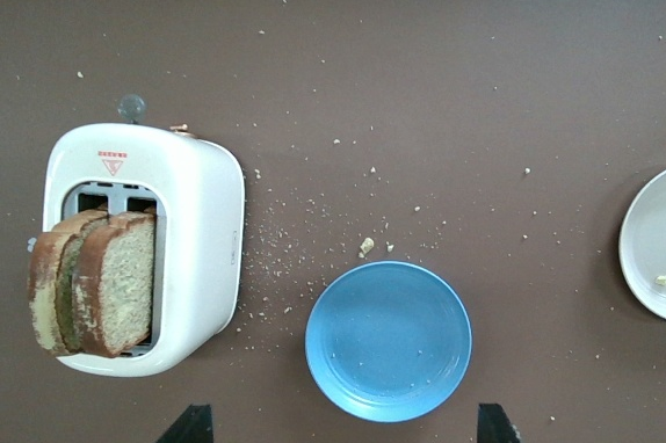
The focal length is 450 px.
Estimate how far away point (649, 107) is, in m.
0.534
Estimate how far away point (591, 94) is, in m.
0.532
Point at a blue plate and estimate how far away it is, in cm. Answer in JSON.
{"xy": [388, 328], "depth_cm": 55.2}
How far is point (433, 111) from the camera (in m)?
0.531
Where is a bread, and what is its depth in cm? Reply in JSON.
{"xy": [55, 253], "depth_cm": 31.6}
